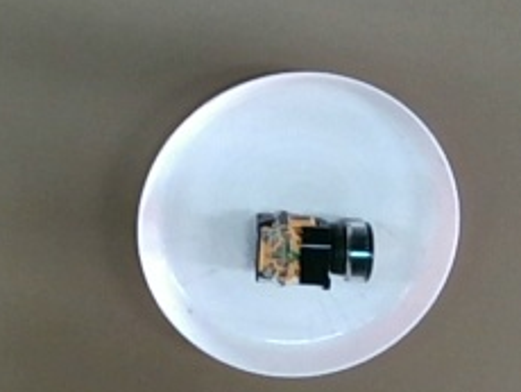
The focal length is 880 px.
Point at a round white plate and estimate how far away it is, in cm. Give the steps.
Location: (302, 141)
Edge pixels: (139, 224), (458, 224)
Span in the image = 458 - 139 = 319 px
Actual span ≈ 18.4 cm
Distance = focal length * actual span / span in the image = 880 * 18.4 / 319 = 50.8 cm
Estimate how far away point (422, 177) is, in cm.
50.5
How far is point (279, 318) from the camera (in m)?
0.53
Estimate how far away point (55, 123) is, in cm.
49.5
